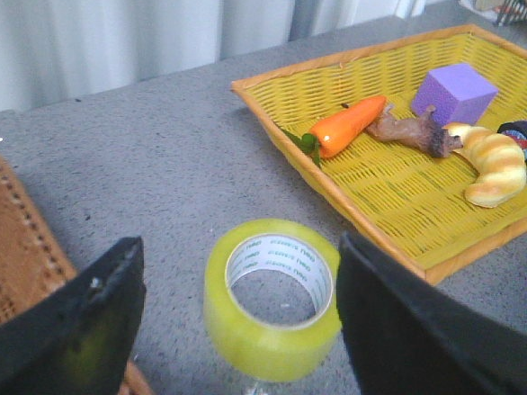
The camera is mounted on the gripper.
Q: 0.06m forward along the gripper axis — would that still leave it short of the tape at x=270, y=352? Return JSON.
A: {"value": true}
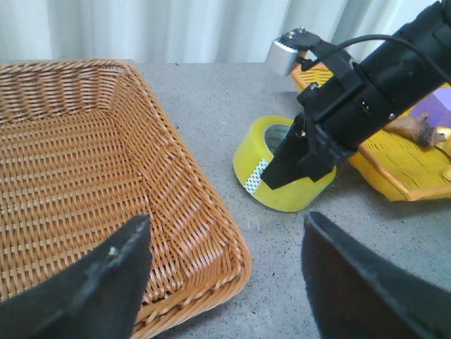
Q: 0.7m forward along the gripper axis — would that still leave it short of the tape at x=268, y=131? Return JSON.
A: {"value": false}
